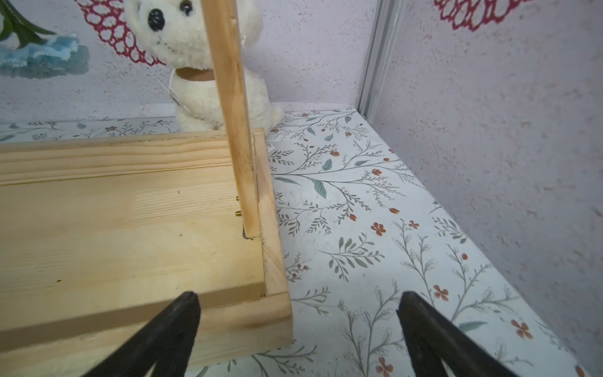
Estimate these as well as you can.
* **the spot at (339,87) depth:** 20.2 in
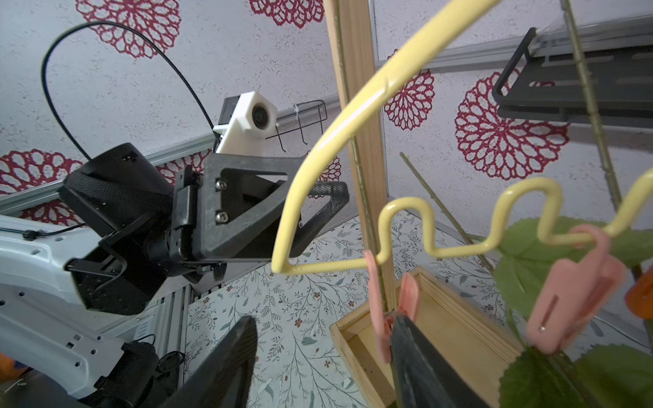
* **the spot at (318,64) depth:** 25.8 in
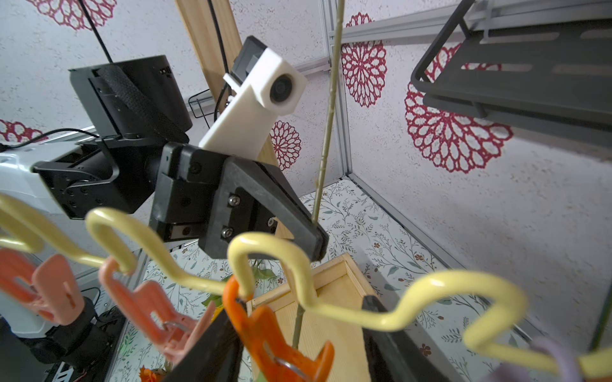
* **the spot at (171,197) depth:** 5.1 in
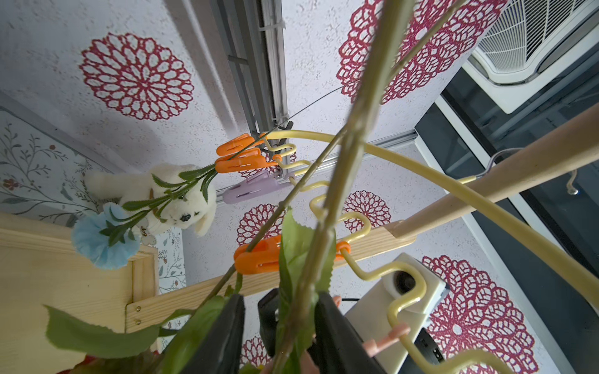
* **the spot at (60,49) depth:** 11.8 in
